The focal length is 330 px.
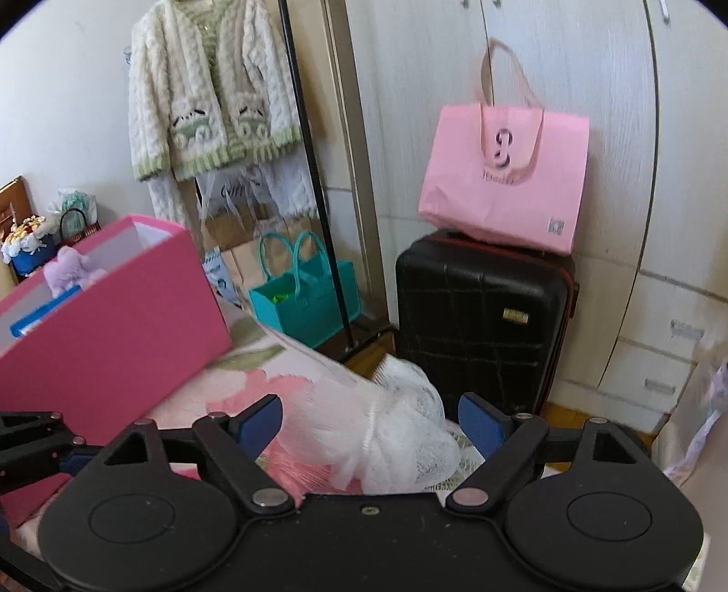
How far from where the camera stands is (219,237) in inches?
52.65

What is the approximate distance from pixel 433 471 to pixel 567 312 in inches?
22.08

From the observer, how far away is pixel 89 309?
16.1cm

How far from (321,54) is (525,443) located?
1146 millimetres

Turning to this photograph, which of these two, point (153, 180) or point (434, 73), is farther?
point (153, 180)

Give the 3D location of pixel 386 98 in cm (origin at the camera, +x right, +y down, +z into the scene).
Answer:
(4.2, -54.5, 70.0)

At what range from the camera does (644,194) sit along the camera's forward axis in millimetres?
467

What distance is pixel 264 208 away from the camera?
142.8 cm

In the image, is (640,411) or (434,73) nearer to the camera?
(434,73)

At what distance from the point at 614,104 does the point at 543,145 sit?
0.647 ft

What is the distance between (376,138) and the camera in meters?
0.784

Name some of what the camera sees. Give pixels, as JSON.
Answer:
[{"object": "white mesh pouf", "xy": [401, 437]}]

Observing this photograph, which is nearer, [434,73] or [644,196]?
[644,196]

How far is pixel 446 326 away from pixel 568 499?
63.7cm

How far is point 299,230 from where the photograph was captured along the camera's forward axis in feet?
3.673

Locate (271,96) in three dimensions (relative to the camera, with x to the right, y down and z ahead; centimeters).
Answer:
(-29.3, -68.0, 83.1)

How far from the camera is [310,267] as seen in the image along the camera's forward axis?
1.094 metres

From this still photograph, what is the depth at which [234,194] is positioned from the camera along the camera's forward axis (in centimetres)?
138.7
